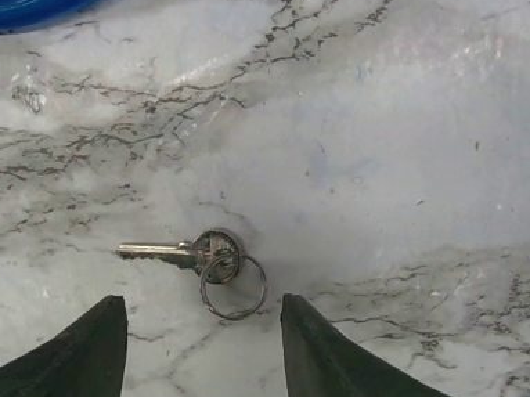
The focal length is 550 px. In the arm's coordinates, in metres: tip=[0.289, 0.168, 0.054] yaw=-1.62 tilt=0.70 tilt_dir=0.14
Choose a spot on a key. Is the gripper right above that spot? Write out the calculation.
Key: at (186, 255)
Spot straight below the gripper: (225, 272)
Gap right in the picture ≈ -0.014 m
Gap up in the picture ≈ 0.005 m
Picture right, in the arm's axes = (cos(yaw), sin(yaw)) = (cos(-1.62), sin(-1.62)) = (-0.049, -0.999)
Picture up, in the arm's axes = (-sin(yaw), cos(yaw)) = (0.999, -0.049)
Move = gap right · picture right + gap up · picture up = -0.014 · (-0.049, -0.999) + 0.005 · (0.999, -0.049) = (0.006, 0.014) m
Target = tip + move = (0.289, 0.168) + (0.006, 0.014) = (0.295, 0.182) m
Length of the move = √(0.006² + 0.014²) = 0.015 m
Lined up (within 0.02 m)? 0.015 < 0.02, so yes
